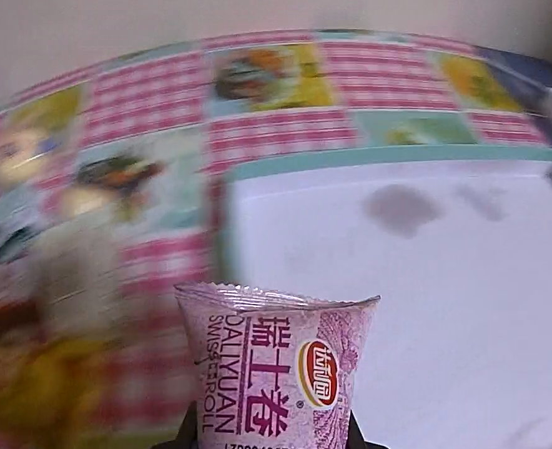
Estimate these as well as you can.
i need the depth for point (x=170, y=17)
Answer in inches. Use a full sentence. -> The camera sees point (x=170, y=17) at a depth of 15.9 inches.
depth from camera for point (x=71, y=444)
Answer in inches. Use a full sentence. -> From where the picture was taken, point (x=71, y=444) is about 6.4 inches away.
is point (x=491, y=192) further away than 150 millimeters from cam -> Yes.
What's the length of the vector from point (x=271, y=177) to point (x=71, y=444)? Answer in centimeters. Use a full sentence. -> In the real scene, point (x=271, y=177) and point (x=71, y=444) are separated by 20.8 centimeters, point to point.
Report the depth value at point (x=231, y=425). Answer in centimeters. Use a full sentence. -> The range from the camera to point (x=231, y=425) is 7.8 centimeters.
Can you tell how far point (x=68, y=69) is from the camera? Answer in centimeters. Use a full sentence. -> From where the picture was taken, point (x=68, y=69) is about 41.8 centimeters away.
